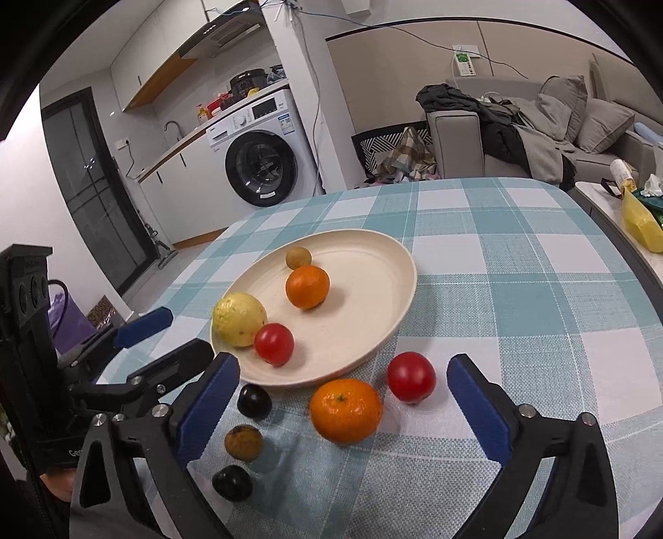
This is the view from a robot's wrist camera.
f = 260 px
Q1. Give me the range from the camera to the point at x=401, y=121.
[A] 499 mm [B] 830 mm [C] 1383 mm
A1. C

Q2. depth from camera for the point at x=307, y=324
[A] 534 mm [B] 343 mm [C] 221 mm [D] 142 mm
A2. C

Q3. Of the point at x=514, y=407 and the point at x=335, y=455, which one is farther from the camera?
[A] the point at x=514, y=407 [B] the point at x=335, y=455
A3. B

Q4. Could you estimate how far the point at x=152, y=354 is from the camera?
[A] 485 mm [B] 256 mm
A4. B

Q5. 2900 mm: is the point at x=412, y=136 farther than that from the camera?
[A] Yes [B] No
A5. B

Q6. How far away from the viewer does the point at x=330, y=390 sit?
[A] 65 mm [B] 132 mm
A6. B

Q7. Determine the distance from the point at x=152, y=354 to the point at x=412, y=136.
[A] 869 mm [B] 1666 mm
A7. B

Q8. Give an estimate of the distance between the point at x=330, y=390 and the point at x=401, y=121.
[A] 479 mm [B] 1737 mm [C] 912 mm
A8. B

